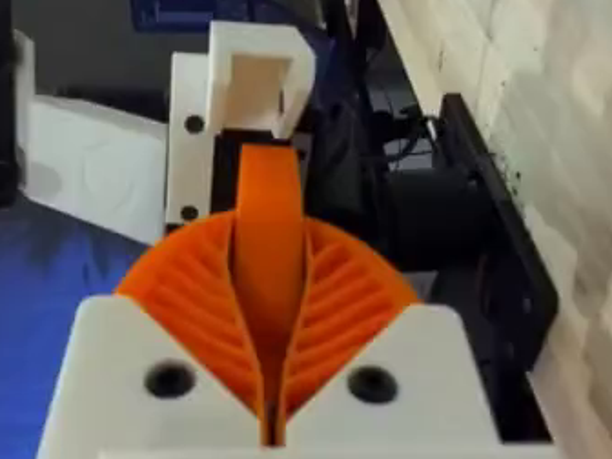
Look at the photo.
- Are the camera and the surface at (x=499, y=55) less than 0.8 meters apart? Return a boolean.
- True
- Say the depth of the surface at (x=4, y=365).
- Its depth is about 2118 millimeters.
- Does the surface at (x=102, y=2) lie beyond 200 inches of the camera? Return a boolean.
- False
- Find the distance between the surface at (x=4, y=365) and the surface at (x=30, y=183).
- approx 2029 millimeters
